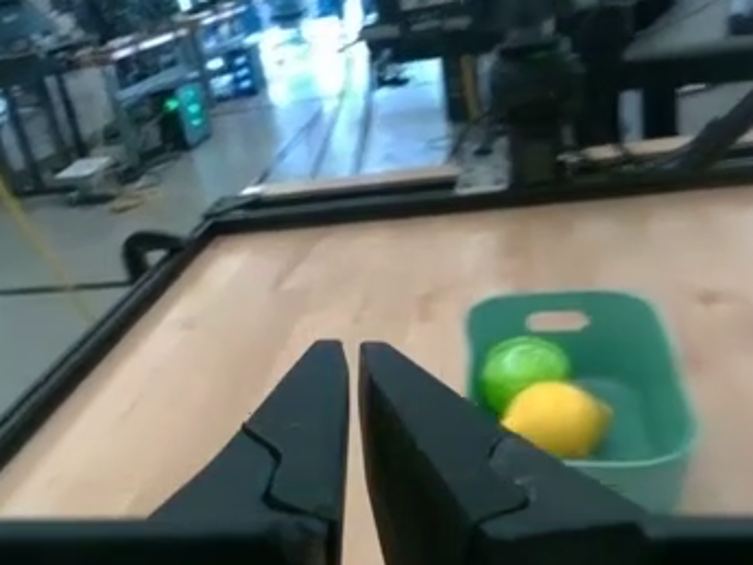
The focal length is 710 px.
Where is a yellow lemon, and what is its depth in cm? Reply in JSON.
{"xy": [555, 415], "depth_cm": 34.5}
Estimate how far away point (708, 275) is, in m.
0.517
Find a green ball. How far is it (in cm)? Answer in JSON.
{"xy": [527, 361], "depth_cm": 38.8}
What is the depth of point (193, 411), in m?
0.489
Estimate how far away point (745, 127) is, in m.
0.647
